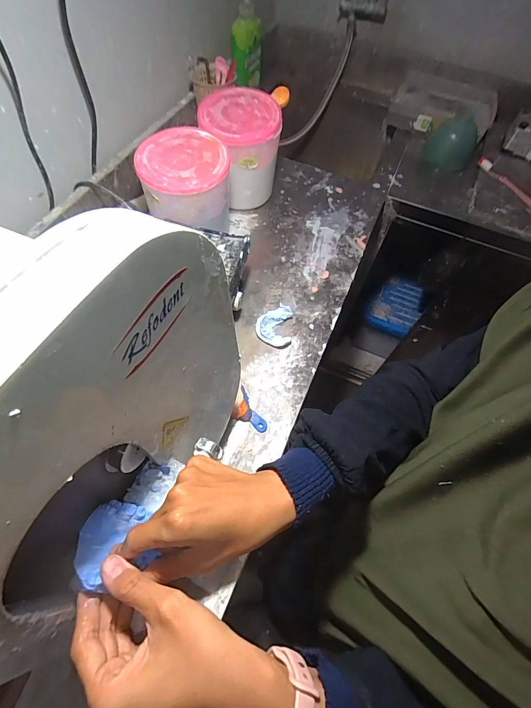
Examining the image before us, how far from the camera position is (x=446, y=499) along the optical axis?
25.6 cm

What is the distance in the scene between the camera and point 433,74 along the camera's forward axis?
36.31 inches

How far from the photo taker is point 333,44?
99.3 centimetres

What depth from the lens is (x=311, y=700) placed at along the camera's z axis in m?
0.205

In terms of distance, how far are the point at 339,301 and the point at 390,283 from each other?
851mm

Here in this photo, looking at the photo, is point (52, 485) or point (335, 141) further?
point (335, 141)

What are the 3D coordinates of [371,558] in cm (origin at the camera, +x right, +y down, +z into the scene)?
(10.5, 20.3, 32.4)

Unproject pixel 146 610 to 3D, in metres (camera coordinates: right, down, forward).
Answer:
(-0.077, 0.167, 0.213)

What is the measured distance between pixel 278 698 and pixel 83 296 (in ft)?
0.838

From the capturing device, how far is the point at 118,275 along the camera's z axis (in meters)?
0.164

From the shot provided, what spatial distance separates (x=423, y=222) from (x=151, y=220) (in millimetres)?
768

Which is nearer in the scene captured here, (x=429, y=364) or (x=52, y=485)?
(x=52, y=485)

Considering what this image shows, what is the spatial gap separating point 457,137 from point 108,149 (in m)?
0.812

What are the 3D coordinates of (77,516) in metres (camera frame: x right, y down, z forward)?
(-0.148, 0.128, 0.259)

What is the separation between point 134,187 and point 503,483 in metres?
0.764

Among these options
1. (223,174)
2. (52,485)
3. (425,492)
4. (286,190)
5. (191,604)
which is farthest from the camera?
(286,190)

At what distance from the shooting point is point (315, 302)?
2.065ft

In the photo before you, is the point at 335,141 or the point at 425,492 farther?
the point at 335,141

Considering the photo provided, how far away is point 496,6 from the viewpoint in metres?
0.820

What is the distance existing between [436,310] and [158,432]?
99.3 centimetres

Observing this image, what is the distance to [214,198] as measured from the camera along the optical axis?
564 mm

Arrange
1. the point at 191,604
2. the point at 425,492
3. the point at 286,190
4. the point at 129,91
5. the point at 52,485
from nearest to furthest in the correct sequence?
1. the point at 52,485
2. the point at 191,604
3. the point at 425,492
4. the point at 129,91
5. the point at 286,190

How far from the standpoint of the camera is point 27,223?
1.768ft
